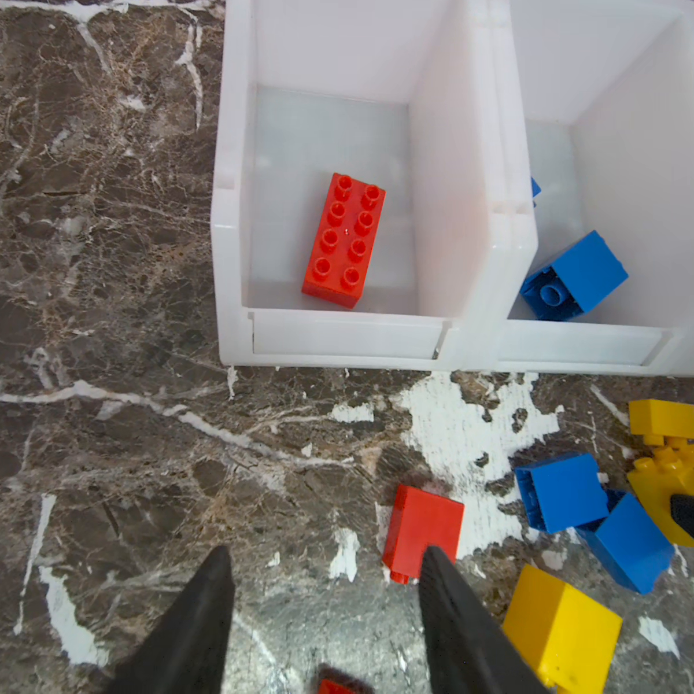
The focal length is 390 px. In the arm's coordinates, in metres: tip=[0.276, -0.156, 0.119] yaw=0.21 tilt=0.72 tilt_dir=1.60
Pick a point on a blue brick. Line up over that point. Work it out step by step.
Blue brick: pixel (560, 487)
Where the gripper would land: (285, 506)
Error right in the picture ~ 0.147 m
Error up in the picture ~ 0.008 m
Picture right, in the arm's axes = (cos(yaw), sin(yaw)) = (cos(0.21), sin(0.21)) = (0.978, 0.208)
Picture up, in the arm's axes = (-sin(yaw), cos(yaw)) = (-0.208, 0.978)
Move = error right * picture right + error up * picture up = 0.147 * (0.978, 0.208) + 0.008 * (-0.208, 0.978) = (0.142, 0.038) m
Goal = tip + move = (0.276, -0.156) + (0.142, 0.038) = (0.418, -0.118) m
Distance to move = sqrt(0.142**2 + 0.038**2) = 0.147 m
Already lined up (within 0.02 m)? 0.147 >= 0.02, so no
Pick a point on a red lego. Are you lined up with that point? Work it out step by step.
Red lego: pixel (344, 237)
Where the gripper would land: (285, 506)
Error right in the picture ~ 0.028 m
Error up in the picture ~ 0.132 m
Picture right, in the arm's axes = (cos(yaw), sin(yaw)) = (cos(0.21), sin(0.21)) = (0.978, 0.208)
Picture up, in the arm's axes = (-sin(yaw), cos(yaw)) = (-0.208, 0.978)
Move = error right * picture right + error up * picture up = 0.028 * (0.978, 0.208) + 0.132 * (-0.208, 0.978) = (0.000, 0.135) m
Goal = tip + move = (0.276, -0.156) + (0.000, 0.135) = (0.276, -0.021) m
Distance to move = sqrt(0.000**2 + 0.135**2) = 0.135 m
Lined up (within 0.02 m)? 0.135 >= 0.02, so no
